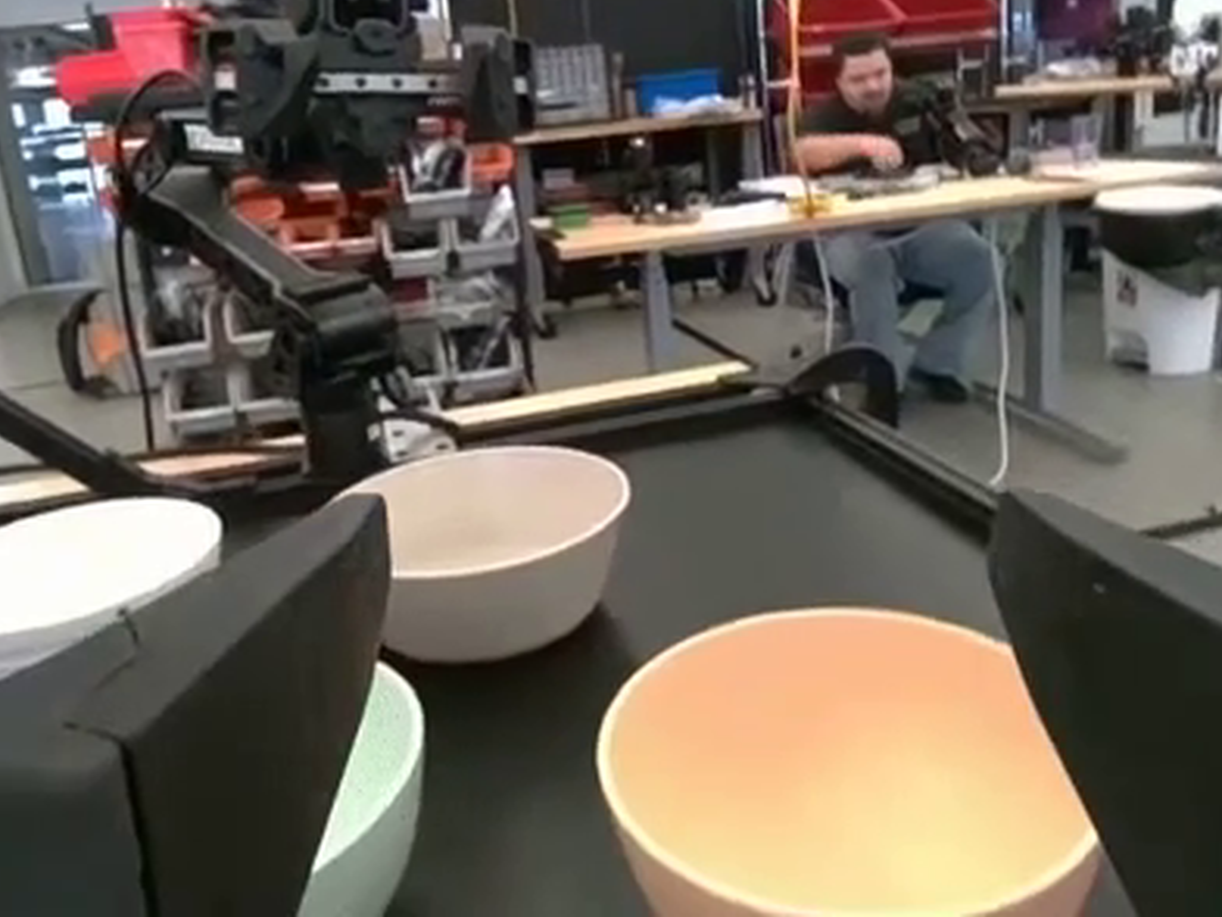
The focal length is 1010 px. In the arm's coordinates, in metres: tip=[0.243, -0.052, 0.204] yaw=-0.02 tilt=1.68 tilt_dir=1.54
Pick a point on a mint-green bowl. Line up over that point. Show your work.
Mint-green bowl: at (375, 818)
Going straight down, the gripper lands: below the picture
Gap right in the picture ≈ -0.092 m
Gap up in the picture ≈ 0.148 m
Picture right, in the arm's axes = (cos(yaw), sin(yaw)) = (cos(-0.02), sin(-0.02)) = (1.000, -0.020)
Picture up, in the arm's axes = (-sin(yaw), cos(yaw)) = (0.020, 1.000)
Move = gap right × picture right + gap up × picture up = -0.092 × (1.000, -0.020) + 0.148 × (0.020, 1.000) = (-0.089, 0.150) m
Target = tip + move = (0.243, -0.052) + (-0.089, 0.150) = (0.154, 0.098) m
Distance to move = √((-0.089)² + 0.150²) = 0.174 m
Lined up to begin with (within 0.02 m)? 0.174 ≥ 0.02, so no
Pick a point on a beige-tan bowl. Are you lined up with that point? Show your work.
Beige-tan bowl: at (830, 775)
Going straight down, the gripper lands: below the picture
Gap right in the picture ≈ 0.052 m
Gap up in the picture ≈ 0.214 m
Picture right, in the arm's axes = (cos(yaw), sin(yaw)) = (cos(-0.02), sin(-0.02)) = (1.000, -0.020)
Picture up, in the arm's axes = (-sin(yaw), cos(yaw)) = (0.020, 1.000)
Move = gap right × picture right + gap up × picture up = 0.052 × (1.000, -0.020) + 0.214 × (0.020, 1.000) = (0.056, 0.213) m
Target = tip + move = (0.243, -0.052) + (0.056, 0.213) = (0.299, 0.161) m
Distance to move = √(0.056² + 0.213²) = 0.220 m
Lined up (within 0.02 m)? 0.220 ≥ 0.02, so no
